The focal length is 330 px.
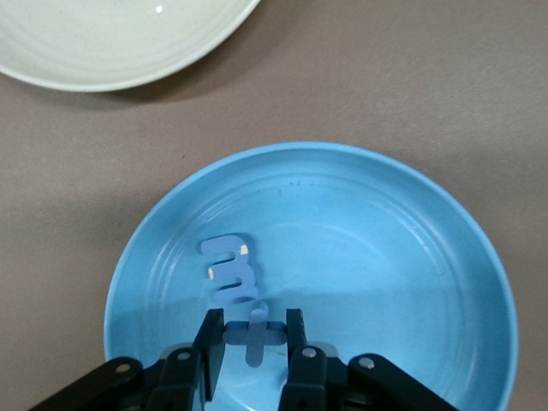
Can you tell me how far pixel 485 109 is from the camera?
0.17 meters

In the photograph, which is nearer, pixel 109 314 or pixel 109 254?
pixel 109 314

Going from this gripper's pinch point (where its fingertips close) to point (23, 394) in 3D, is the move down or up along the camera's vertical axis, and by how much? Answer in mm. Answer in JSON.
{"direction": "down", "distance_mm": 53}

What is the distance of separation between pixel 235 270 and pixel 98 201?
3.38 inches

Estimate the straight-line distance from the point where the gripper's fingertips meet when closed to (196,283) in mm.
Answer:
39

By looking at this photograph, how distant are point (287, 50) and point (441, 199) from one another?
105 millimetres

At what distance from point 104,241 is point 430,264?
0.17m

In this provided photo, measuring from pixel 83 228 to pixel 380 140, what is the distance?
0.555 feet

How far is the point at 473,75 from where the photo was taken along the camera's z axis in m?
0.17

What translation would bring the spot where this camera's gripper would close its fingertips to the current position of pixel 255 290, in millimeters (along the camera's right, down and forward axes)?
(0, -16, 8)

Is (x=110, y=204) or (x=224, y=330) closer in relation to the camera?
(x=224, y=330)

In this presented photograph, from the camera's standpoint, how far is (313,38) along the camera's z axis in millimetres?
168

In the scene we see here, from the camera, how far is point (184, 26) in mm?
162

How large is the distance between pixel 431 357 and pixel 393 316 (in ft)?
0.09

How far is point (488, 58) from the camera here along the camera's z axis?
0.17 m

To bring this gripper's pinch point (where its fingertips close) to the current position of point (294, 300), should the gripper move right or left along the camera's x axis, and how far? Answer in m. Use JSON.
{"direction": "right", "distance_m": 0.021}

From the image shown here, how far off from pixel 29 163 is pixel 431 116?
21.8 cm

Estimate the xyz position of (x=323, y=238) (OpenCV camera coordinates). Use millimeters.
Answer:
(25, 16, 173)

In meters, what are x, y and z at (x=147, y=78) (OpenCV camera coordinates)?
(-0.057, -0.057, 0.147)

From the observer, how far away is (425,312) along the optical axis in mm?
172

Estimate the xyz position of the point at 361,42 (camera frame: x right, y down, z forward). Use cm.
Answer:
(4.4, -8.4, 16.7)

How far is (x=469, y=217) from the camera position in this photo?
147mm

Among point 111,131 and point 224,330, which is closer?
point 224,330

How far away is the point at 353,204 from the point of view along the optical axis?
0.547 feet

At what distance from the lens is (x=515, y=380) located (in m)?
0.18
